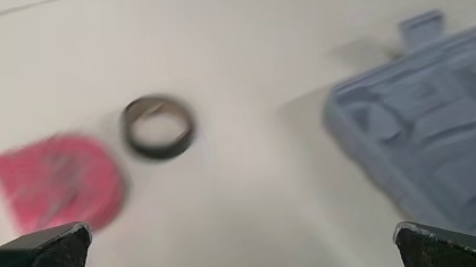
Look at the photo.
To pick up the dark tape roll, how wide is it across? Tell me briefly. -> The dark tape roll: about 0.042 meters.
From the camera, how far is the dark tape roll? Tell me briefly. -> Approximately 0.274 meters.
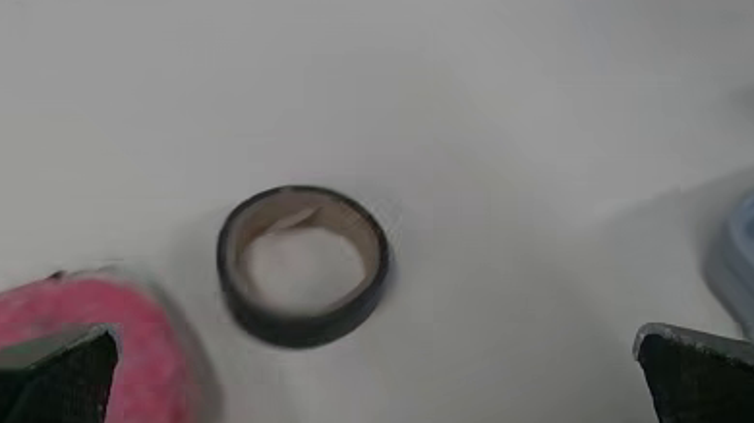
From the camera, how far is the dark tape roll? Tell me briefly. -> Approximately 0.202 meters.
